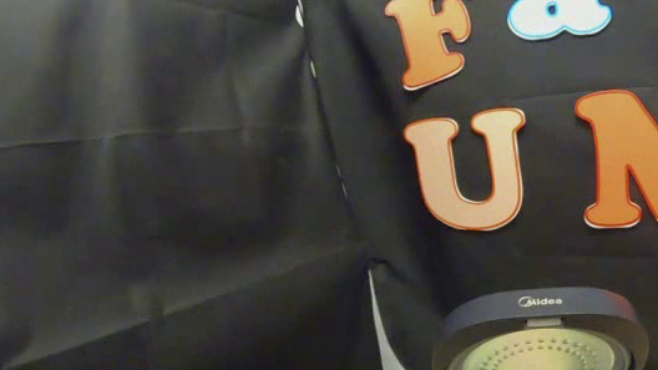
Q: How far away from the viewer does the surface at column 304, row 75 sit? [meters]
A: Somewhere near 1.258 m.
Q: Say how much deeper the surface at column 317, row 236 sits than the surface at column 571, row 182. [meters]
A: Roughly 0.353 m.
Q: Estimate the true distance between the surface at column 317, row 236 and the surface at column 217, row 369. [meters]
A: approx 0.499 m
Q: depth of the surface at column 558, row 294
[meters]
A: Approximately 0.306 m.
